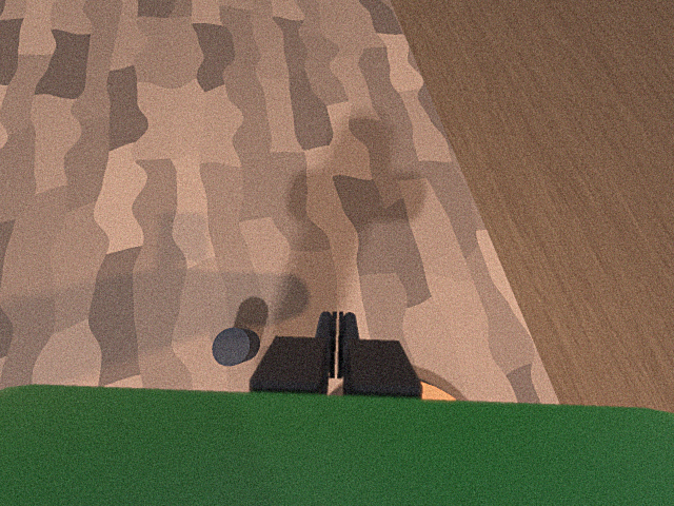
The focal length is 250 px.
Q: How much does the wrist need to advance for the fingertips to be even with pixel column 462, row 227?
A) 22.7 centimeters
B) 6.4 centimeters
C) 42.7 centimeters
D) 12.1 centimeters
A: A)
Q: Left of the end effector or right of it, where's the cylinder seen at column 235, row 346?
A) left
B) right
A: A)
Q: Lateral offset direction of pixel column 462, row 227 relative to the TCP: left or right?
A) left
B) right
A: B)
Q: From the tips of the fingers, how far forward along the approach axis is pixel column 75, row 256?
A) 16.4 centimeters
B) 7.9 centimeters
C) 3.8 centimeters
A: A)
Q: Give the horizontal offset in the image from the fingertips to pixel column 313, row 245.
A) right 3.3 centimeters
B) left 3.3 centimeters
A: B)
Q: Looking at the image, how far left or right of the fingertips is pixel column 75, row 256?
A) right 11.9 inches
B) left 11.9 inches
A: B)
